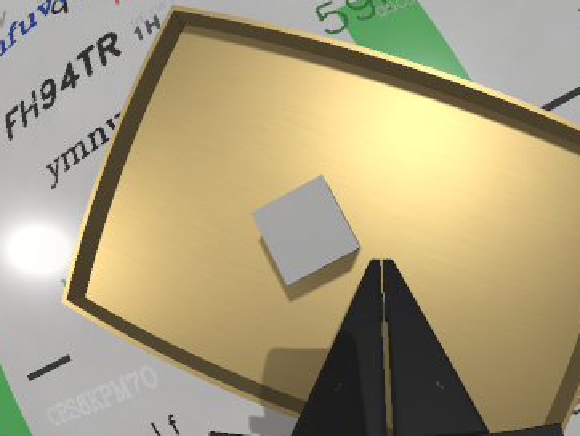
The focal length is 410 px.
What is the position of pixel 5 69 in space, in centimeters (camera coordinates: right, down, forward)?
(-19.7, -9.6, 22.2)

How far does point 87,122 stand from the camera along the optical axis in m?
0.202

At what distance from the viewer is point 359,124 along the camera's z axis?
6.74 inches

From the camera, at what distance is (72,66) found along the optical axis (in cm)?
20.8

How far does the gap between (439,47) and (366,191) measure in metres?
0.078

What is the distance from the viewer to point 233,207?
0.179 metres

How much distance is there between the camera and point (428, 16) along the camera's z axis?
17.2cm

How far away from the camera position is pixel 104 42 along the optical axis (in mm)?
205

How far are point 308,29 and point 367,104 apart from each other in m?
0.050

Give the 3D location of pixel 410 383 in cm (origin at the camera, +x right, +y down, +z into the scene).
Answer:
(3.0, 4.3, 9.7)

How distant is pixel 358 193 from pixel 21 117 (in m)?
0.208

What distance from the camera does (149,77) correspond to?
0.184 meters

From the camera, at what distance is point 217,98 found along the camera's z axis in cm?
18.5
